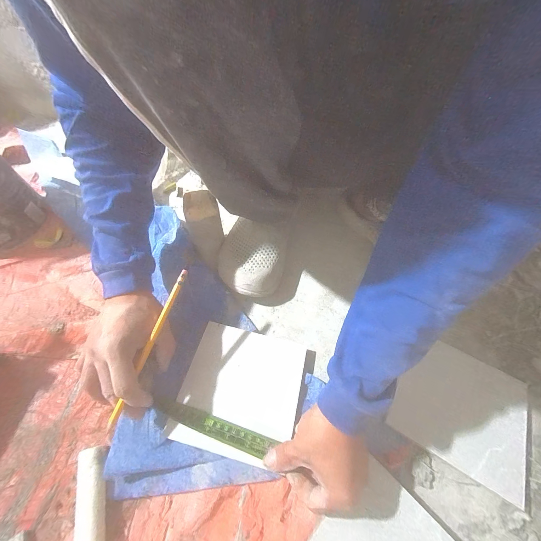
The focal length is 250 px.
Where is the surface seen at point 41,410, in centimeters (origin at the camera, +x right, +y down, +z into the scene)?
(-28.8, 17.6, 31.7)

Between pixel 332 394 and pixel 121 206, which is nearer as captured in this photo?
pixel 332 394

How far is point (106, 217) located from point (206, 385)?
9.37 inches

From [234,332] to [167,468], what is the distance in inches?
6.61

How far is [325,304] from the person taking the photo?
41.3 cm

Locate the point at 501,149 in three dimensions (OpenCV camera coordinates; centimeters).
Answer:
(15.5, -8.2, 16.9)

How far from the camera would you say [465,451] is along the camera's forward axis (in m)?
0.291

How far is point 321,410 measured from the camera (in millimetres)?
240

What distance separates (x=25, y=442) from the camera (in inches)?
11.70

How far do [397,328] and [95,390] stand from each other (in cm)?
31.6

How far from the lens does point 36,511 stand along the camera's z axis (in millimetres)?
266

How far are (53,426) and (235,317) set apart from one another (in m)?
0.256

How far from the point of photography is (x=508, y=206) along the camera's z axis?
0.177 metres

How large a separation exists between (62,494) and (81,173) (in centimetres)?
35.7

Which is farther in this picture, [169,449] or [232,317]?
[232,317]

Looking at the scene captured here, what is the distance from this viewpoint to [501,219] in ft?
0.594

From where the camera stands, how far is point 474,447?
0.293m

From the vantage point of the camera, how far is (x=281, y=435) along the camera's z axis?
29.7cm

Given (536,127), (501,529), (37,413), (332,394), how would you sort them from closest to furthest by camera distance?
(536,127), (332,394), (501,529), (37,413)

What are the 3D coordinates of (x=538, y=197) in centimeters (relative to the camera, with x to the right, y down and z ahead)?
(18.2, -5.0, 17.1)

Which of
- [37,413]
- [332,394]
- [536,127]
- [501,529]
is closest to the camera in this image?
[536,127]

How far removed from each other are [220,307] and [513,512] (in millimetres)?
414

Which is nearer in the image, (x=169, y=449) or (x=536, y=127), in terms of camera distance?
(x=536, y=127)
